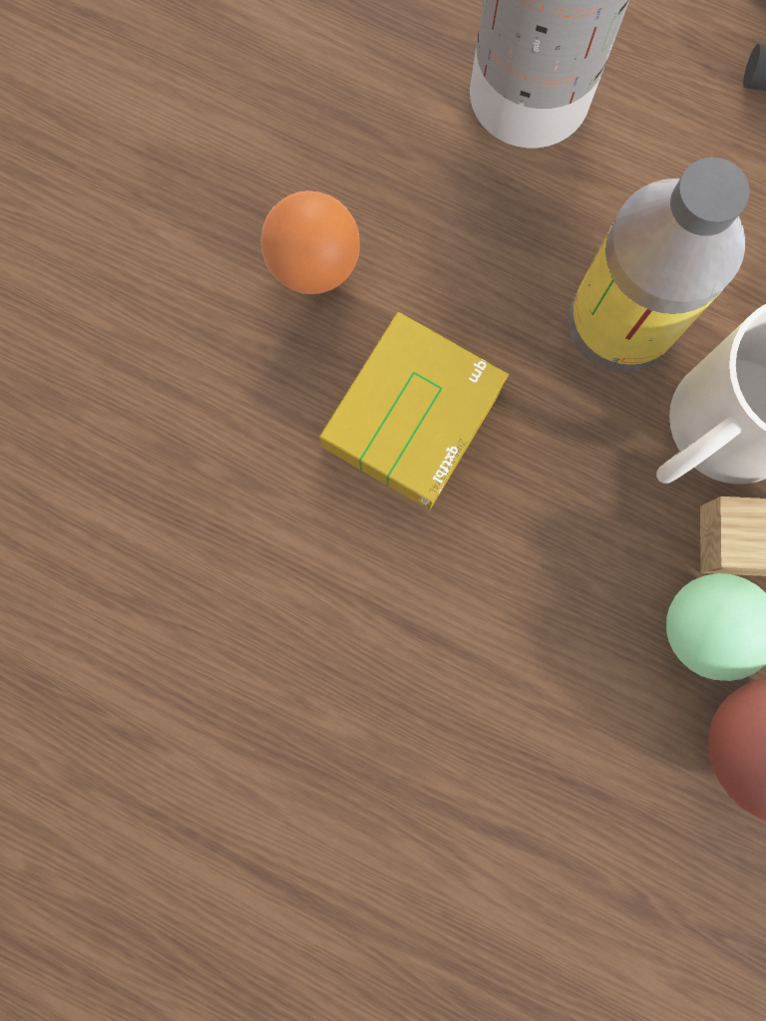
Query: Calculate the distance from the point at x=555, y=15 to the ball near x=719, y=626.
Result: About 315 millimeters
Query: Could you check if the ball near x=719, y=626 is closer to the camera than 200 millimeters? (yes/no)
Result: No
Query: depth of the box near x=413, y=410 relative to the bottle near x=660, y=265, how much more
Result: About 83 millimeters
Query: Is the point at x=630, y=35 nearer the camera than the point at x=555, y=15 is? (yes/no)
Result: No
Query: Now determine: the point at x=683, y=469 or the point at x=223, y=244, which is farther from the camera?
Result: The point at x=223, y=244
